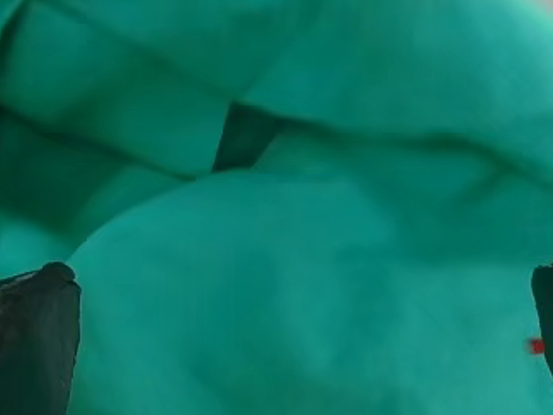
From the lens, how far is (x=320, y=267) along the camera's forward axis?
163 mm

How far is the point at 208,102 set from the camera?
16.5 centimetres

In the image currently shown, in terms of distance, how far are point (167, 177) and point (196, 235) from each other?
2.2 centimetres

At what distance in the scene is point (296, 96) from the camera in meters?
0.162

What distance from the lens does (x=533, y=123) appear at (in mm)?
156

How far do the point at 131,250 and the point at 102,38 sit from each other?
4.9cm

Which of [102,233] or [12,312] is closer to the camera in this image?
[12,312]

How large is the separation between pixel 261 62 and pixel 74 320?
0.270ft

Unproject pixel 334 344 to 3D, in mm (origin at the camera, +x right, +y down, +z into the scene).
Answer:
(13, 31, 151)

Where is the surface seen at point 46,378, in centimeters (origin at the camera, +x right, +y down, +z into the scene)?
(-2.9, 2.1, 8.2)

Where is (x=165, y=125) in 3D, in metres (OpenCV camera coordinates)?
(-0.028, -0.021, 0.168)

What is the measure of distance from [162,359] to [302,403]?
0.104ft

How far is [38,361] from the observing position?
79 mm

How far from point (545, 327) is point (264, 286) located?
71 mm

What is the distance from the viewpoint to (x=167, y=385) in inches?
5.59

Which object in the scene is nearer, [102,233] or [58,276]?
[58,276]

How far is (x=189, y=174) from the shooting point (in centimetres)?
17.6

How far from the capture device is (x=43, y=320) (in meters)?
0.081

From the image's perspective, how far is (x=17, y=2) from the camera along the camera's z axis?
0.425ft
